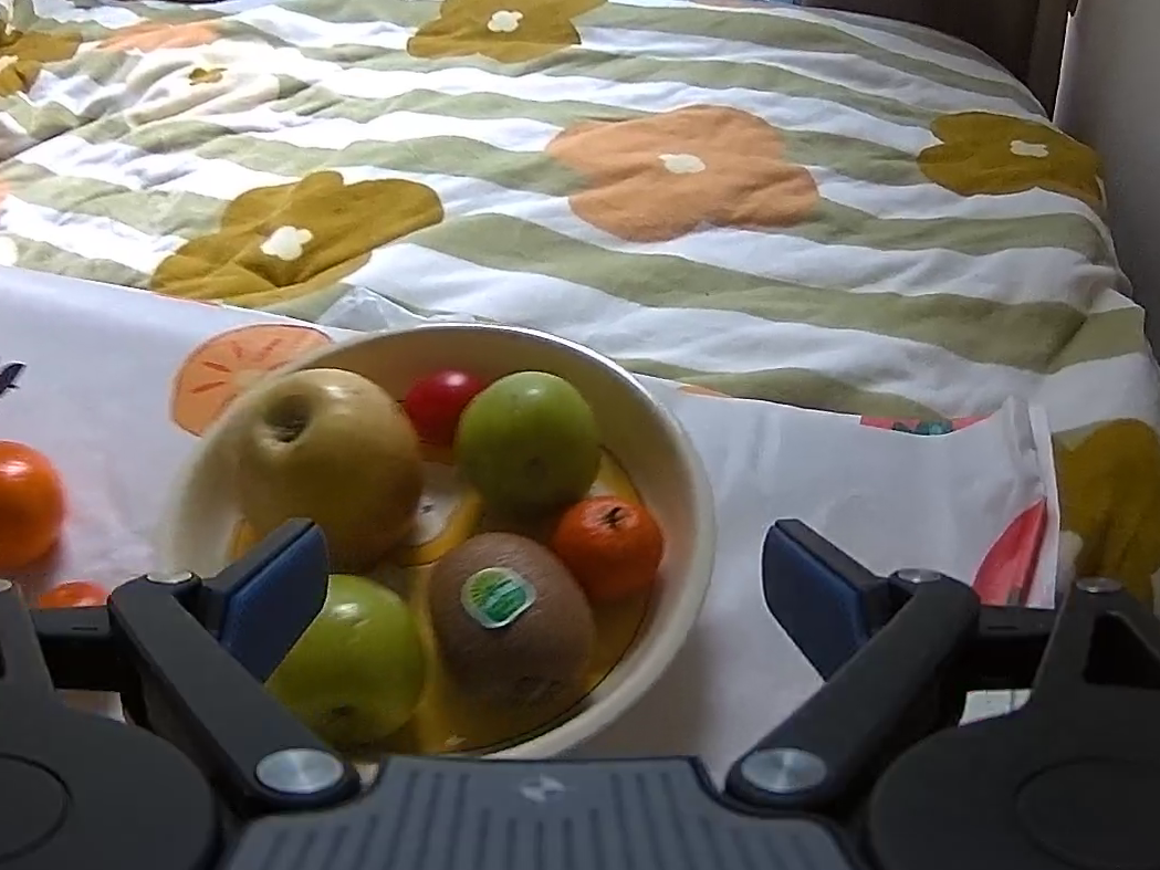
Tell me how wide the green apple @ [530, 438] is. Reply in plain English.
Roughly 5.2 centimetres.
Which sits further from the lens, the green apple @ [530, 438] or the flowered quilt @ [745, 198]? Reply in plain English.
The flowered quilt is more distant.
